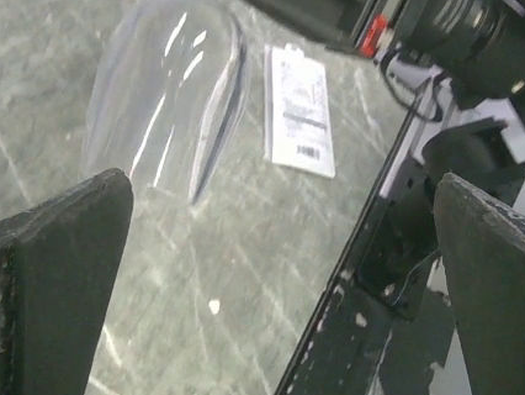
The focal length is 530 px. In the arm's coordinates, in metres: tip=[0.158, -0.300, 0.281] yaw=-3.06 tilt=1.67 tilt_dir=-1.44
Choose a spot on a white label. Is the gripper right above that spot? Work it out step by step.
White label: at (297, 111)
Where the gripper would land: below the picture
Offset right in the picture ≈ 0.132 m
Offset up in the picture ≈ 0.328 m
Picture right, in the arm's axes = (cos(yaw), sin(yaw)) = (cos(-3.06), sin(-3.06)) = (-0.997, -0.082)
Picture up, in the arm's axes = (-sin(yaw), cos(yaw)) = (0.082, -0.997)
Move = offset right · picture right + offset up · picture up = 0.132 · (-0.997, -0.082) + 0.328 · (0.082, -0.997) = (-0.105, -0.338) m
New position = tip + move = (0.158, -0.300) + (-0.105, -0.338) = (0.053, -0.638) m
Length of the move = √((-0.105)² + (-0.338)²) = 0.354 m
Lined up (within 0.02 m)? 0.354 ≥ 0.02, so no
